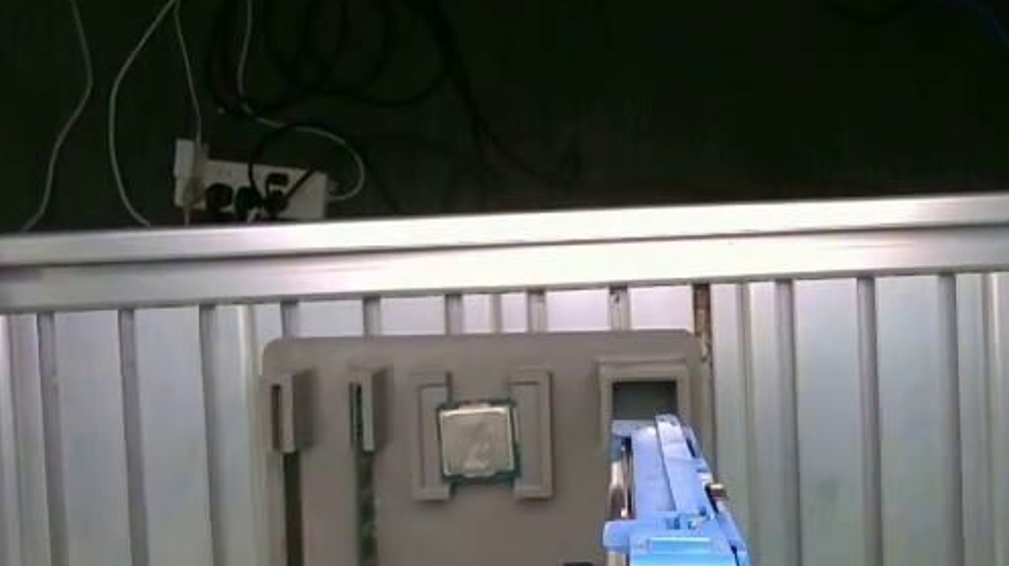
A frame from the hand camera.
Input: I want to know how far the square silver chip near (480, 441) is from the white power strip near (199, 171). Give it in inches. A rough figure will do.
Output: 41
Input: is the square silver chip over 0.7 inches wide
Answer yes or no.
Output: Yes.
